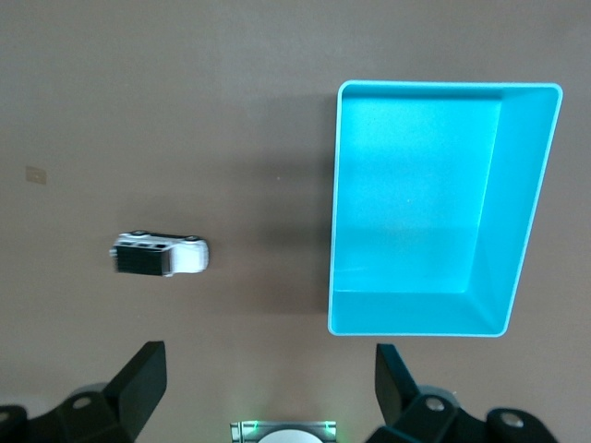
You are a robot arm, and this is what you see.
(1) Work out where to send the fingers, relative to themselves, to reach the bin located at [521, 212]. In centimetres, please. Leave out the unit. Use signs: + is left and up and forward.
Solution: (-29, 4, 28)
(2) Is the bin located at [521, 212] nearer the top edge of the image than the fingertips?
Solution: yes
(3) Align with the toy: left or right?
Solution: left
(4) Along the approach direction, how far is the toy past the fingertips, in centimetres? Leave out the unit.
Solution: 31
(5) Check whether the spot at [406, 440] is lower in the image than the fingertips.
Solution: yes
